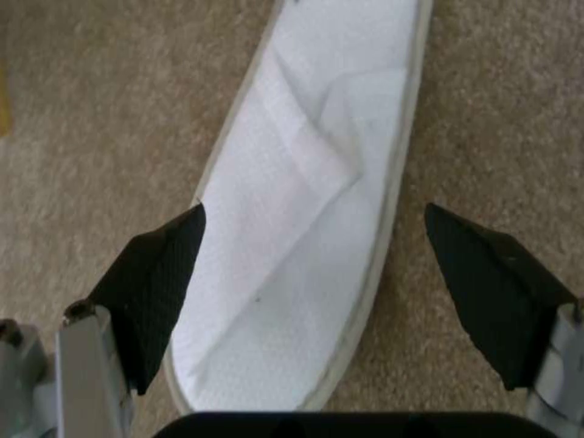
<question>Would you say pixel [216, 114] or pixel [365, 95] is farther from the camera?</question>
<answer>pixel [216, 114]</answer>
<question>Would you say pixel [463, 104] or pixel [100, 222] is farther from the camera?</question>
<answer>pixel [100, 222]</answer>
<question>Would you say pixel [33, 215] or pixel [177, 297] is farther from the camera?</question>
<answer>pixel [33, 215]</answer>
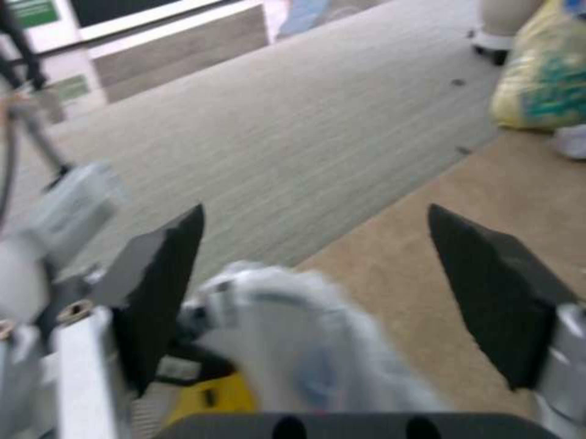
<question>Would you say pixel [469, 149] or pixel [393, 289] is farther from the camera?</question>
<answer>pixel [469, 149]</answer>
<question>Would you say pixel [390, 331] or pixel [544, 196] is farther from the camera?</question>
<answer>pixel [544, 196]</answer>
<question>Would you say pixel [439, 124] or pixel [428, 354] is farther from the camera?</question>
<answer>pixel [439, 124]</answer>
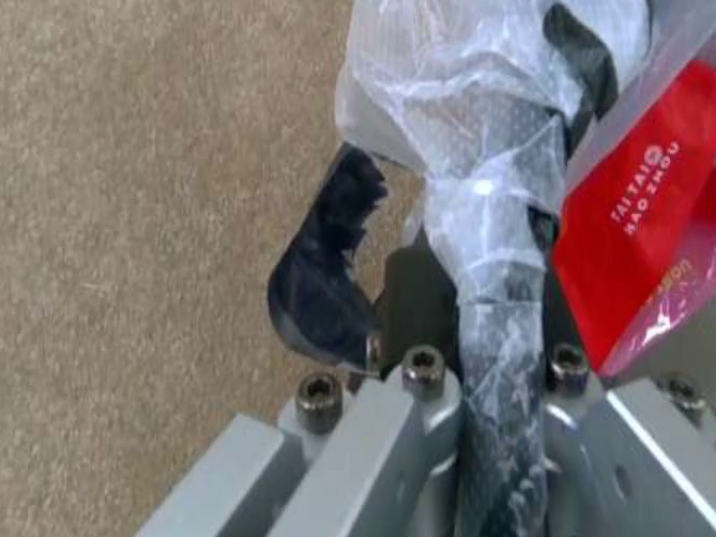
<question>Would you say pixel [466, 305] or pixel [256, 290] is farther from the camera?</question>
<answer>pixel [256, 290]</answer>
